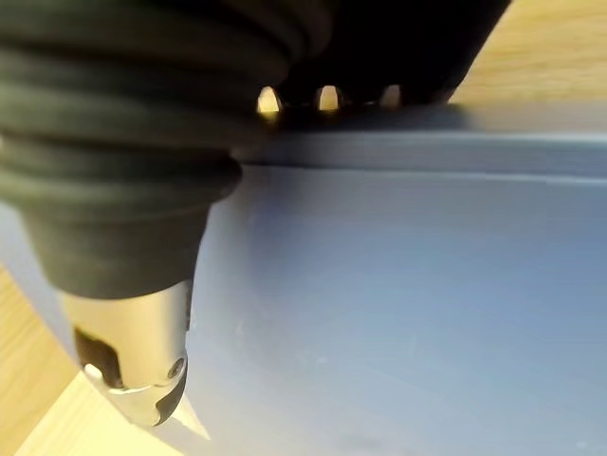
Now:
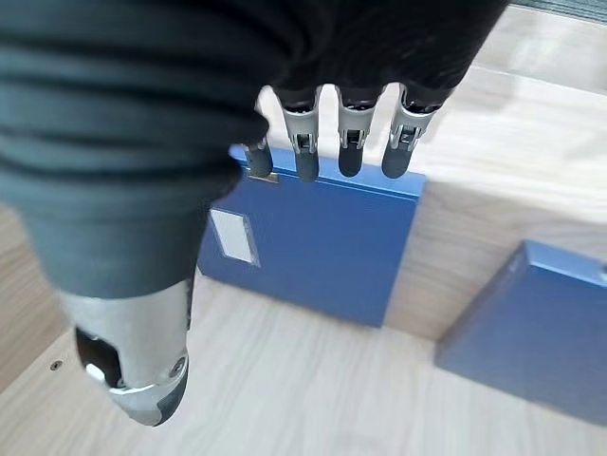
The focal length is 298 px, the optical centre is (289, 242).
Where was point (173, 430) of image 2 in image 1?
out of view
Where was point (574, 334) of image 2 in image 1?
out of view
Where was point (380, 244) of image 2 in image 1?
out of view
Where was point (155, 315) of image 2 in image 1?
on the gripper
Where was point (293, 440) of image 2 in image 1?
out of view
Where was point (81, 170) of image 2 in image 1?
on the gripper
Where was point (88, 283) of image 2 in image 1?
on the gripper
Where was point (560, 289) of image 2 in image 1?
out of view
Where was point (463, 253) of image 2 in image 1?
out of view
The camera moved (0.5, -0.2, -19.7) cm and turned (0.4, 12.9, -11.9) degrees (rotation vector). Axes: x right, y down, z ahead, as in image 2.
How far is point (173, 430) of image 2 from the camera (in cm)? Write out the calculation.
In image 1: out of view, so can't triangulate
Depth ≈ 31.1 cm
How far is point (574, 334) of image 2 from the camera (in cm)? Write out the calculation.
In image 1: out of view, so can't triangulate
Depth ≈ 28.1 cm
